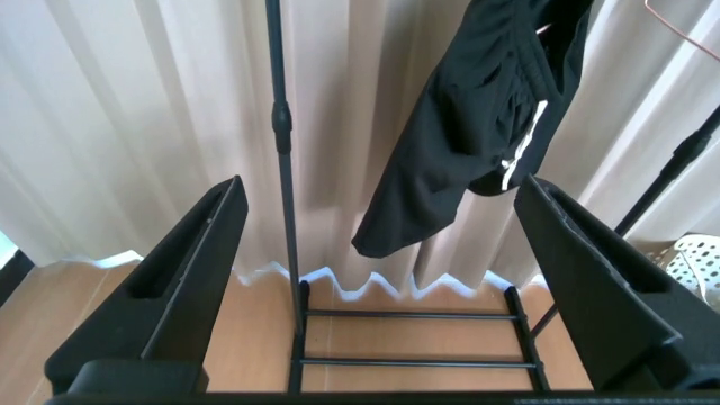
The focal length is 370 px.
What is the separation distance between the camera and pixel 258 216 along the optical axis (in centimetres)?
115.6

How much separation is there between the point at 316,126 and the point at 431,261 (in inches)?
24.23

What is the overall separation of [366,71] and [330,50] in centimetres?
8.9

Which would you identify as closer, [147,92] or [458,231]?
[147,92]

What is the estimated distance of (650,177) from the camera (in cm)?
98.8

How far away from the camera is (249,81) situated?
81.4cm

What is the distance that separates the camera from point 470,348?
4.021 feet

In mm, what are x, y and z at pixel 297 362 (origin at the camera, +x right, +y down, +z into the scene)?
(-188, 498, 1150)

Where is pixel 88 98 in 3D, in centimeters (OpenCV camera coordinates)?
(-63.3, -24.9, 85.5)

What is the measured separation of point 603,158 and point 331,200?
2.366 feet

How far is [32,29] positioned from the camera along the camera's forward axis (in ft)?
2.446

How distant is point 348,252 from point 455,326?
459 millimetres

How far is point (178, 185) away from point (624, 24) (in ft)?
3.714

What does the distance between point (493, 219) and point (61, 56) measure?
45.93 inches

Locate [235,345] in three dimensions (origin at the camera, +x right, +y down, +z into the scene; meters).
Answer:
(-0.399, 0.465, 1.198)

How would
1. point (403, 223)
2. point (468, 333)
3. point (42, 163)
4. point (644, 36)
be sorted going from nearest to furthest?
point (403, 223)
point (644, 36)
point (42, 163)
point (468, 333)

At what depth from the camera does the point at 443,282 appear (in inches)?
55.12

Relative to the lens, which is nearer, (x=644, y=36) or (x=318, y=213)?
(x=644, y=36)

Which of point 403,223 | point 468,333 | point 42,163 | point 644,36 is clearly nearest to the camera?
point 403,223

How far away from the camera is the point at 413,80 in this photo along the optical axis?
0.823 meters

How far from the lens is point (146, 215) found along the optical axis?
1157mm

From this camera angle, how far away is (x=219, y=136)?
91.1cm
